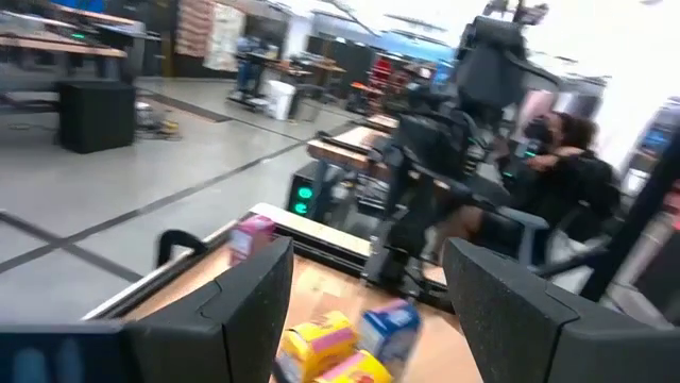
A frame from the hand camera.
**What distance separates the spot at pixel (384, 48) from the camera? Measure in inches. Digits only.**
210.1

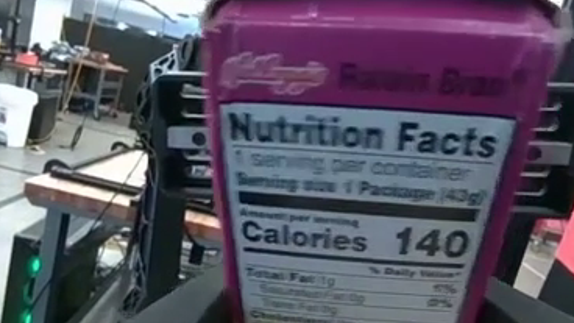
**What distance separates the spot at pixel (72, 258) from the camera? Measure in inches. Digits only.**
73.8

